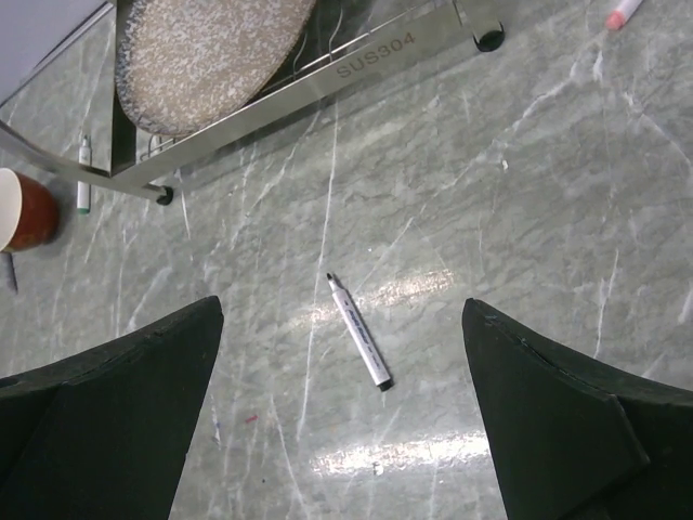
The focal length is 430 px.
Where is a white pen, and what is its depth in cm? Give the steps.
Pixel: (344, 303)
Edges: (329, 273), (387, 388)
Apparent size = √((387 - 329)² + (388 - 273)²) = 129 px
Actual size ≈ 11.0 cm
Depth = focal length × actual size / apparent size = 430 × 11.0 / 129 = 36.7 cm
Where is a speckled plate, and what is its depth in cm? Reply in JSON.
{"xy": [193, 59], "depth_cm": 43.5}
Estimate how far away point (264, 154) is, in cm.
43.8
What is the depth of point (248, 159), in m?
0.448
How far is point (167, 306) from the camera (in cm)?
48.1
